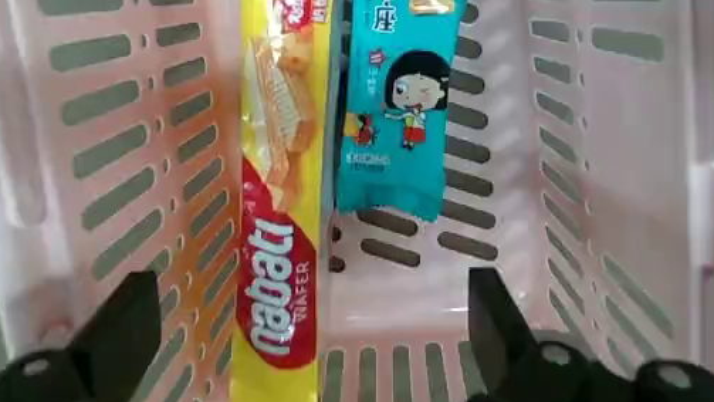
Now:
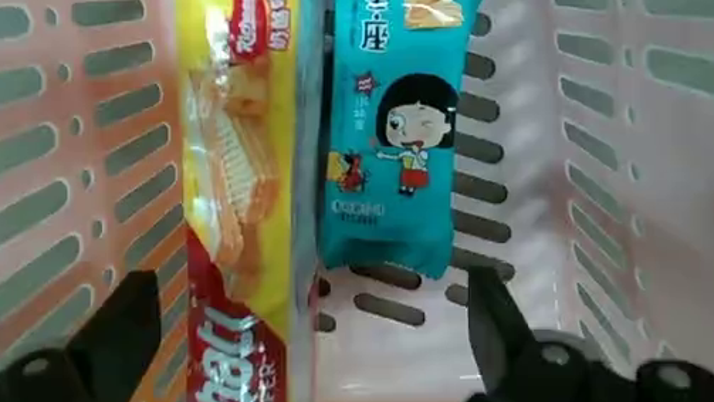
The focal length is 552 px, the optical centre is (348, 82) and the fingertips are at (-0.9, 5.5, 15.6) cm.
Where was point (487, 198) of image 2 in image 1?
[473, 158]
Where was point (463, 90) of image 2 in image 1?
[455, 67]
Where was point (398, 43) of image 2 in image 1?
[403, 25]
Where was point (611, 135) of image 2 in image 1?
[569, 98]
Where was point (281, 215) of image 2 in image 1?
[317, 147]
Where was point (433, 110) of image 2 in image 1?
[430, 79]
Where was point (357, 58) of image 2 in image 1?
[370, 37]
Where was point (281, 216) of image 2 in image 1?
[316, 148]
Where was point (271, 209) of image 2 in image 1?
[310, 142]
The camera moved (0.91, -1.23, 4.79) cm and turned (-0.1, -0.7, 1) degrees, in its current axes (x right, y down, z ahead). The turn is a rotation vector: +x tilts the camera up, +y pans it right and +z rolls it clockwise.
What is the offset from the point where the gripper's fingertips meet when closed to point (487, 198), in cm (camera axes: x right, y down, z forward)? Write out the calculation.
In image 1: (473, 158)
Lens distortion: small
With the camera's turn undone = (473, 158) rotated by (0.1, 0.7, -1) degrees = (481, 155)
Shift in y = 155 - 198 = -43 px
Pixels from centre = 155 - 82 = 73 px
Depth = (focal length * move down - pixels from centre * move ahead) / shift = (552 * (-1.23) - 73 * 4.79) / (-43) = (-678.96 - 349.67) / (-43) = -1028.63 / (-43) = 23.9 cm
Right of the camera = (x - centre x) * depth / focal length = (487 - 348) * 23.9 / 552 = 6.0 cm
Down from the camera = (y - centre y) * depth / focal length = (198 - 82) * 23.9 / 552 = 5.0 cm
From the fingertips = (right, down, depth) - fingertips = (6.0, 5.0, 23.9) - (-0.9, 5.5, 15.6) = (6.9, -0.5, 8.3) cm
If I closed now, would that point be between the fingertips? no
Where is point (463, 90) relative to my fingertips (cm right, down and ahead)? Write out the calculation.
In image 1: (455, 67)
Lens distortion: small
With the camera's turn undone = (455, 67) rotated by (0.1, 0.7, -1) degrees = (462, 64)
Shift in y = 64 - 90 = -26 px
Pixels from centre = 64 - 82 = -18 px
Depth = (focal length * move down - pixels from centre * move ahead) / shift = (552 * (-1.23) - (-18) * 4.79) / (-26) = (-678.96 - (-86.22)) / (-26) = -592.74 / (-26) = 22.8 cm
Right of the camera = (x - centre x) * depth / focal length = (463 - 348) * 22.8 / 552 = 4.8 cm
Down from the camera = (y - centre y) * depth / focal length = (90 - 82) * 22.8 / 552 = 0.3 cm
From the fingertips = (right, down, depth) - fingertips = (4.8, 0.3, 22.8) - (-0.9, 5.5, 15.6) = (5.7, -5.2, 7.2) cm
If I closed now, would that point be between the fingertips? no
